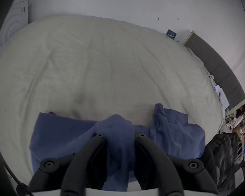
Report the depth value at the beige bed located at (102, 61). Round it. 10 inches
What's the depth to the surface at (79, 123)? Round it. 5 inches
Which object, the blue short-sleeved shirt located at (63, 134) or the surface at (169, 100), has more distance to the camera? The surface at (169, 100)
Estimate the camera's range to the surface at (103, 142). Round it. 3 inches
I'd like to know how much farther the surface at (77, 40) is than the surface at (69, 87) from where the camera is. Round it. 4 inches
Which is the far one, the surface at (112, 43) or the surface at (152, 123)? The surface at (112, 43)
